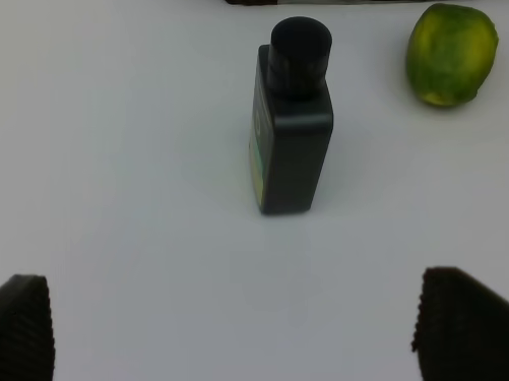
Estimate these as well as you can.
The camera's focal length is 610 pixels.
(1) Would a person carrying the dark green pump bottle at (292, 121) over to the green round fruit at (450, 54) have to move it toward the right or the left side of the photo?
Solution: Right
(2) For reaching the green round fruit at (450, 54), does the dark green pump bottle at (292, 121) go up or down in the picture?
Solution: Up
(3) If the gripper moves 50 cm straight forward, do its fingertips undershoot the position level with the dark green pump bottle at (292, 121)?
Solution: No
